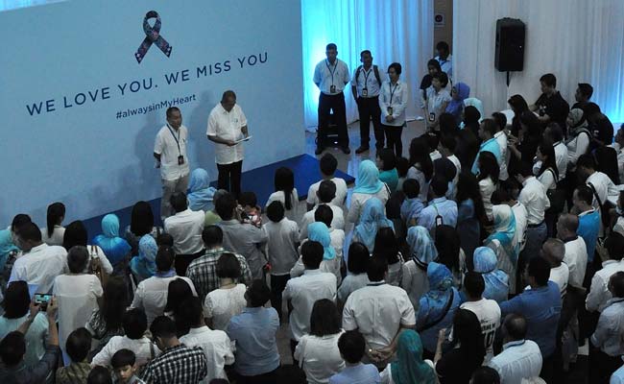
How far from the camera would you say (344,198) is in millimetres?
8031

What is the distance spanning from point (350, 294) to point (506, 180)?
281 cm

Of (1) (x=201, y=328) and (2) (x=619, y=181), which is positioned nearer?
(1) (x=201, y=328)

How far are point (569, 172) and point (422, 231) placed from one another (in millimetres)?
3305

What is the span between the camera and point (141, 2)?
32.6 feet

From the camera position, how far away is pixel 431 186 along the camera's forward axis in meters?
7.52

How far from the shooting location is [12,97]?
360 inches

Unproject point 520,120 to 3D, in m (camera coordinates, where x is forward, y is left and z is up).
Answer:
(9.65, -2.30, 0.79)

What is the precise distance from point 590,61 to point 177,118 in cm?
583

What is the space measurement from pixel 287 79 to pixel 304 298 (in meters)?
6.10

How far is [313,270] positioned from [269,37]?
5852mm

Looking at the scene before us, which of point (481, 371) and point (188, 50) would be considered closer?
point (481, 371)

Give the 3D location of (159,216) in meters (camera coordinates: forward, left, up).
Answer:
(10.29, 1.79, -0.29)

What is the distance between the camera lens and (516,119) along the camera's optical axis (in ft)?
32.5

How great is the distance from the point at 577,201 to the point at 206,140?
521 cm

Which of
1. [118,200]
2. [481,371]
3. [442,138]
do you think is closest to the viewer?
[481,371]

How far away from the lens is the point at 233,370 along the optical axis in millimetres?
5906

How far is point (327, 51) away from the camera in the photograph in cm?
1226

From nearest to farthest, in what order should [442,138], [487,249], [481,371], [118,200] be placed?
[481,371], [487,249], [442,138], [118,200]

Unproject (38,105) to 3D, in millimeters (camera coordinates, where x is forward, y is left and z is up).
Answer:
(9383, 2924, 930)

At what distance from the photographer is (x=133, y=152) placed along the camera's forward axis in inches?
406

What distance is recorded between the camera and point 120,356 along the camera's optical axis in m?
4.94

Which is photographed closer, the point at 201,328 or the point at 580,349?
the point at 201,328
